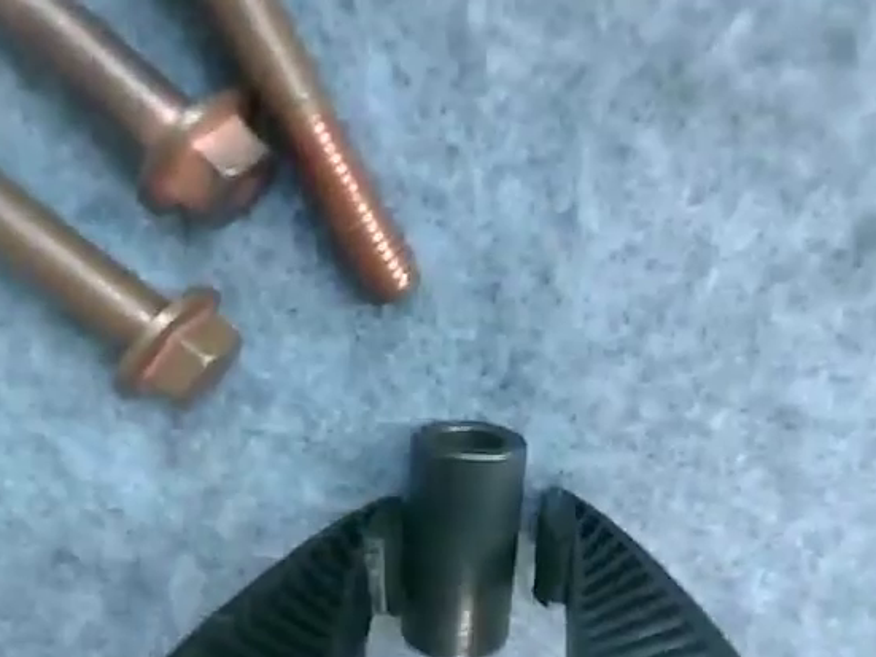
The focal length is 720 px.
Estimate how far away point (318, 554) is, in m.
0.105
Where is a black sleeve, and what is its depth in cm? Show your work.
Pixel: (463, 478)
Endpoints: (403, 533), (517, 547)
Apparent size = √((517 - 403)² + (547 - 533)²) = 115 px
Physical size ≈ 1.8 cm
Distance from the camera = focal length · physical size / apparent size = 720 · 1.8 / 115 = 11.3 cm
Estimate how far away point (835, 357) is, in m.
0.117
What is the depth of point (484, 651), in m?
0.113
